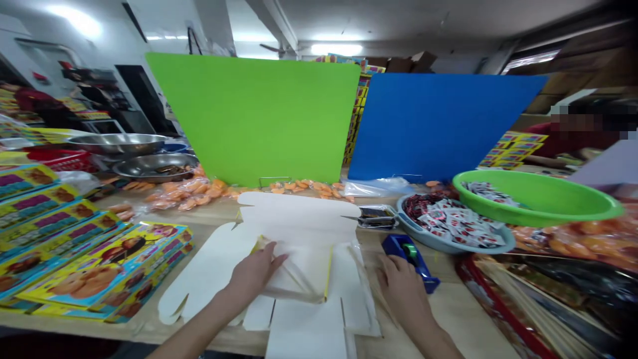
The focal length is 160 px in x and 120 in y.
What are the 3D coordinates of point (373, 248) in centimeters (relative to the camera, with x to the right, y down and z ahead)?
(18.8, 27.7, 47.3)

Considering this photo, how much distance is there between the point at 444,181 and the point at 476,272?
0.622 metres

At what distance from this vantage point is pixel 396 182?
84.8 centimetres

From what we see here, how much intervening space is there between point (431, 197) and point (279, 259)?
61.7 cm

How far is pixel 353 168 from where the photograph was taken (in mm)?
804

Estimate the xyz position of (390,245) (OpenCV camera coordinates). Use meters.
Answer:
(0.224, 0.248, 0.444)

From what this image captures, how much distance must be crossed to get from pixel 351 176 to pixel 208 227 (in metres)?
0.697

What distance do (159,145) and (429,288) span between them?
4.630ft

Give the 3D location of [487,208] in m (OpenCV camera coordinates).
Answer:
(0.533, 0.115, 0.471)

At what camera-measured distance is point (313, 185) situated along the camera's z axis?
735 millimetres

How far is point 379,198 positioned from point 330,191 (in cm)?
24.5

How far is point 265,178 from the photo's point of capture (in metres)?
0.762

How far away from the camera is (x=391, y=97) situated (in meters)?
0.608

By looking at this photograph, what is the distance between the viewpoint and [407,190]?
804 mm

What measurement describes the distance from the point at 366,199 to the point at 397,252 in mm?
332

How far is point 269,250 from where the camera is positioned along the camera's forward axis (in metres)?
0.344

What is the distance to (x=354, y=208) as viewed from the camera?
1.053 feet

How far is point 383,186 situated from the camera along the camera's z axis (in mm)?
792
